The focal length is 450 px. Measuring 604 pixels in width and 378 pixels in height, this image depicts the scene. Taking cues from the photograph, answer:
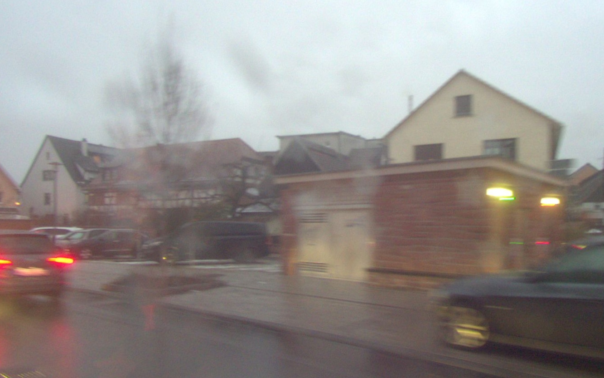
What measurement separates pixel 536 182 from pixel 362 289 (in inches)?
231

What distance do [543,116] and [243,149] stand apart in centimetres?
2949

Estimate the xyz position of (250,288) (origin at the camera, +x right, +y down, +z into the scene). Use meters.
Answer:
(-1.28, 2.47, 11.50)

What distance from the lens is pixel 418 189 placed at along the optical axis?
420 inches

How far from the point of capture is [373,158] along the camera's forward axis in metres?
46.5

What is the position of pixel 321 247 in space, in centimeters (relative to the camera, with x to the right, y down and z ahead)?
(61, 166, 1312)

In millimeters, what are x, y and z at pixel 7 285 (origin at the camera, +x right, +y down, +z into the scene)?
(-5328, 1721, 8626)

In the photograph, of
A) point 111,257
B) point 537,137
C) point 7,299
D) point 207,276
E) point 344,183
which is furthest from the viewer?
point 111,257

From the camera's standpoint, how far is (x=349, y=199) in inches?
492

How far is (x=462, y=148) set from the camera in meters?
24.2

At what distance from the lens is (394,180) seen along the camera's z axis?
11451 millimetres

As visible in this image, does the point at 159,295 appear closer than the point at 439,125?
Yes

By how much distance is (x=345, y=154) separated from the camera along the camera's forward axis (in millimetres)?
47518

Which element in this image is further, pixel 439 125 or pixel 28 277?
pixel 439 125

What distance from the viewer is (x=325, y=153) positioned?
42.0 m

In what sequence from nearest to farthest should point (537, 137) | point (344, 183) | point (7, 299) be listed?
point (7, 299) < point (344, 183) < point (537, 137)

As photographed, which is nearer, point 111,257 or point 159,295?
point 159,295

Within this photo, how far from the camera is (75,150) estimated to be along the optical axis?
6503cm

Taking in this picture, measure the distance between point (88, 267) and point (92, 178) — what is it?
58461mm

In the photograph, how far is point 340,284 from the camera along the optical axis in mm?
12176

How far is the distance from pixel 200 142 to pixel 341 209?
4.21 meters

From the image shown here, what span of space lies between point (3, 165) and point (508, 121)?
5716 centimetres

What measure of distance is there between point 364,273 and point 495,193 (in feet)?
13.2
